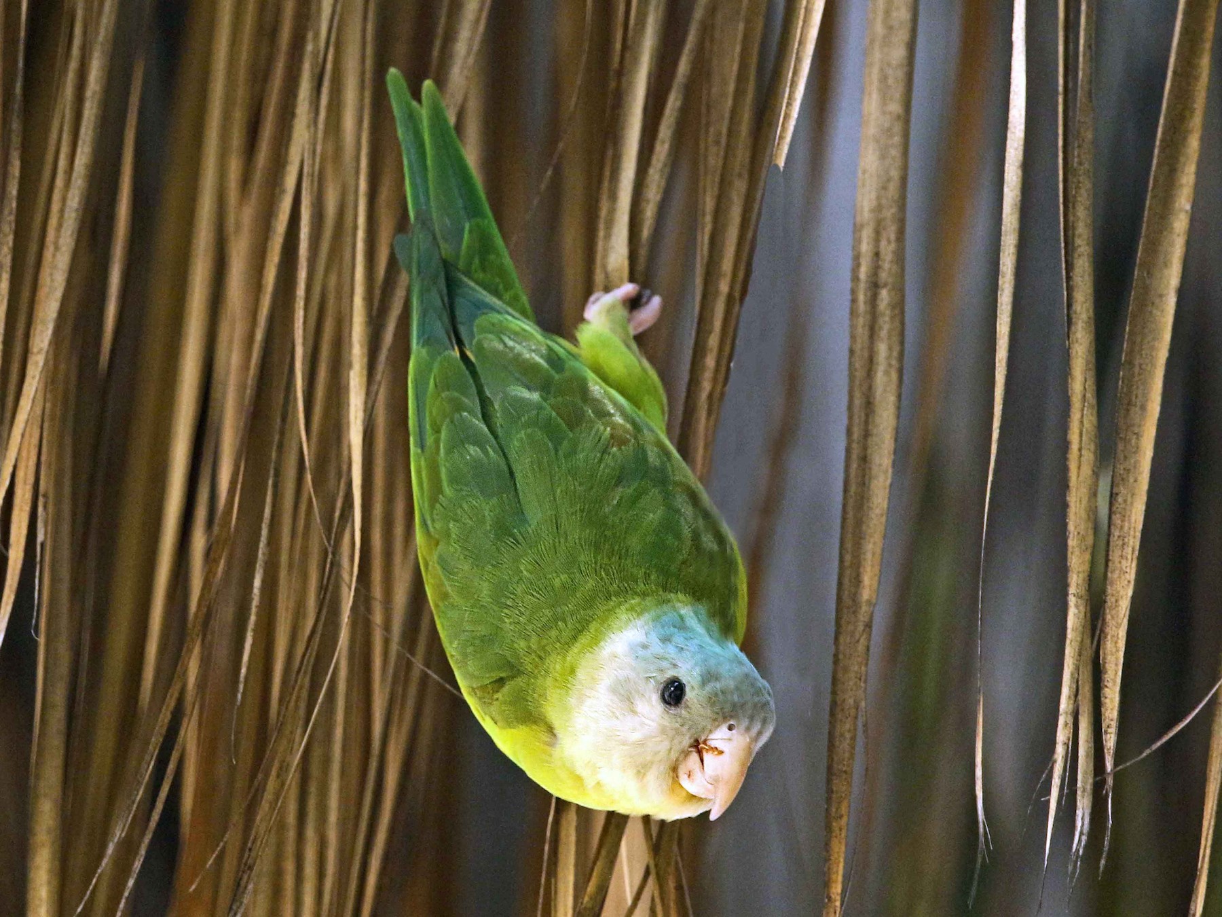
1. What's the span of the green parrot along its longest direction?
20.0 centimetres
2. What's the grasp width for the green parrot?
7.1 centimetres
